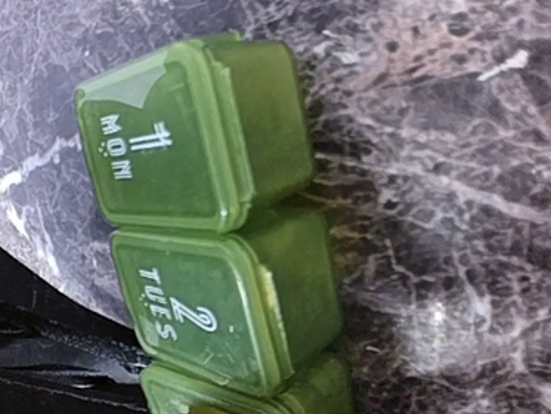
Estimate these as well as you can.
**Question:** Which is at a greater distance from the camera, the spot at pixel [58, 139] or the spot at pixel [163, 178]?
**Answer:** The spot at pixel [58, 139].

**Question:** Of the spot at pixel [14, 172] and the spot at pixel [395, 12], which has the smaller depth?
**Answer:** The spot at pixel [395, 12].

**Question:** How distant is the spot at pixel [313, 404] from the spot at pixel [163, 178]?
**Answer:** About 1.8 in.

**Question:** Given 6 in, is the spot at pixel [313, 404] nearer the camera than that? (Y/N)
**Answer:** Y.

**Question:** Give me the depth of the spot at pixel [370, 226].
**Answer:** About 3.5 in.

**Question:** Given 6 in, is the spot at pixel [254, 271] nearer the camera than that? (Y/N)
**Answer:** Y.

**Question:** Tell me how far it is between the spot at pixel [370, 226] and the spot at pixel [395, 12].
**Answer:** About 1.5 in.

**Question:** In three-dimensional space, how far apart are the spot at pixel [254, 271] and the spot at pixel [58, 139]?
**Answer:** About 4.1 in.

